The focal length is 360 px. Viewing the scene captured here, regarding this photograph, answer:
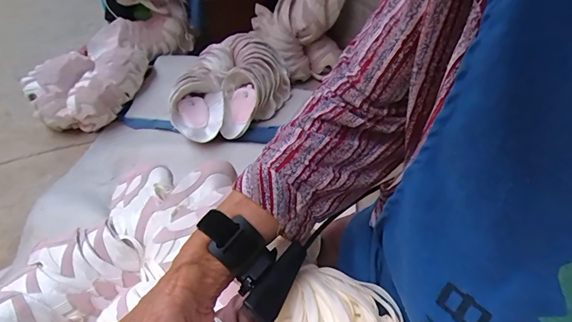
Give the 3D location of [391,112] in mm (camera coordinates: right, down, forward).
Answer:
(87, -40, 292)

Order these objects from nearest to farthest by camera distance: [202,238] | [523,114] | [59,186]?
[523,114] < [202,238] < [59,186]

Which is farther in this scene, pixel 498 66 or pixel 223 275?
pixel 223 275

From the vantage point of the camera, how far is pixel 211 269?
262mm

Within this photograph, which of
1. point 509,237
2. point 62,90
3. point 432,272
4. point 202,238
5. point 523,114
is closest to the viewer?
point 523,114

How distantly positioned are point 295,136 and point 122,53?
122.7 cm

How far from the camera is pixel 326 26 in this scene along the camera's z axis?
4.117 ft

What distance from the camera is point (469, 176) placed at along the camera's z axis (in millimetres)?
203

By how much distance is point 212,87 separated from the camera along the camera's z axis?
1146 mm

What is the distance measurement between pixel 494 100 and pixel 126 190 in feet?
2.376

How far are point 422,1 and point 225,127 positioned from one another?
0.873m

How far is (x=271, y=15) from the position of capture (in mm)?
1268

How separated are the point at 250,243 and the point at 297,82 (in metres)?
1.121

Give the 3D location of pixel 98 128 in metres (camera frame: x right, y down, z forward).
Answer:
(-0.634, -0.110, 1.199)

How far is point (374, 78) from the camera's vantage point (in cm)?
27.4

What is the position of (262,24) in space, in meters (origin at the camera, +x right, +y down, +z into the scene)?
(-0.085, -0.494, 1.284)

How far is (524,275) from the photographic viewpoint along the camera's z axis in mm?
193

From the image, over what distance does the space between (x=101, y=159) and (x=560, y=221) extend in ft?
3.634

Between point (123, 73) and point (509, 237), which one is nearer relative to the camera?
point (509, 237)

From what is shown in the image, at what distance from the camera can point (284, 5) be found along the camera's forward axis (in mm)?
1252

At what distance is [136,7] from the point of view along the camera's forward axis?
1515 millimetres

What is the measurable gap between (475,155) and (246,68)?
3.372 ft

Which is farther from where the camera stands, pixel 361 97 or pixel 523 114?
pixel 361 97
